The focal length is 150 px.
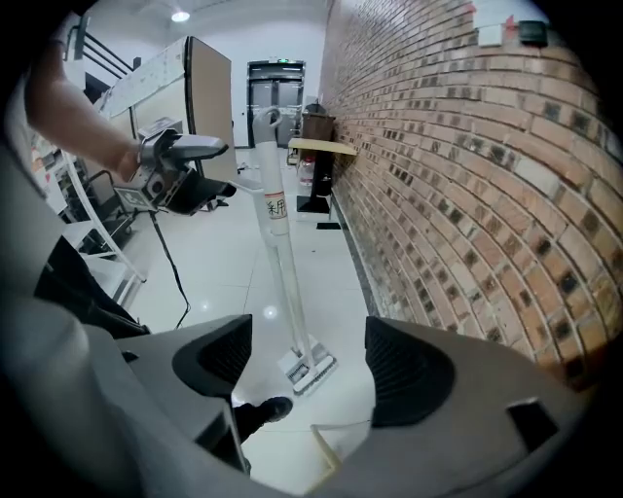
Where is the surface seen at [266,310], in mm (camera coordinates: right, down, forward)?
(-244, 383, 825)

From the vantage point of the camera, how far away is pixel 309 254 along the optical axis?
47.29 inches

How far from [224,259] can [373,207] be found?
1160 millimetres

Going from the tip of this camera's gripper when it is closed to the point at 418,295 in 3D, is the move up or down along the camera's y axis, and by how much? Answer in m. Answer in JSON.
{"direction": "down", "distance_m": 0.149}

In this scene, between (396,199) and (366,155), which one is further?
(366,155)

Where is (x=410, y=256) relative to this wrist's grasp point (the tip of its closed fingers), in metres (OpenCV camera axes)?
(0.473, -0.012, 0.476)

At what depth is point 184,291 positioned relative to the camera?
2.701 feet

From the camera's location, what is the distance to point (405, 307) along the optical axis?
1.894 feet

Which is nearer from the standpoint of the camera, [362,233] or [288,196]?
[362,233]

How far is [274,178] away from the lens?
14.1cm

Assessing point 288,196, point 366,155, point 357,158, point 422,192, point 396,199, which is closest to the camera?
point 422,192

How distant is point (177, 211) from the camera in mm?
195

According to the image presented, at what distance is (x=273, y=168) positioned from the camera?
0.445 ft

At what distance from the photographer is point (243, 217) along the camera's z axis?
149.6 centimetres

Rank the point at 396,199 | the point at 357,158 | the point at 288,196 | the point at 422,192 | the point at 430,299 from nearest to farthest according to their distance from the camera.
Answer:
the point at 430,299, the point at 422,192, the point at 396,199, the point at 357,158, the point at 288,196

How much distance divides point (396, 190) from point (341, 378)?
1.013m

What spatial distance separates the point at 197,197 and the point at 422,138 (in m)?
0.817

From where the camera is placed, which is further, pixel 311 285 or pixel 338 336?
pixel 311 285

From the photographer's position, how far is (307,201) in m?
1.763

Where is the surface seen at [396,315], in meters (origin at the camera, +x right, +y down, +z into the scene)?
(0.448, 0.343, 0.629)

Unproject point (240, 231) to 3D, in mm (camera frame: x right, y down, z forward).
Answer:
(-623, -143, 1318)

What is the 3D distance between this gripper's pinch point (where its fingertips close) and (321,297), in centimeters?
87.5

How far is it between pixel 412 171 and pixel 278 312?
102.4 centimetres

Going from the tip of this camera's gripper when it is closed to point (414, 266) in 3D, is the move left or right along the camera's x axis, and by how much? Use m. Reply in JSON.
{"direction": "right", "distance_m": 0.474}

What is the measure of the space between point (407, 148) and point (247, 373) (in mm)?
1353

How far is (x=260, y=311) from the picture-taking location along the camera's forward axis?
81.5 cm

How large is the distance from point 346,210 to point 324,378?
1372 millimetres
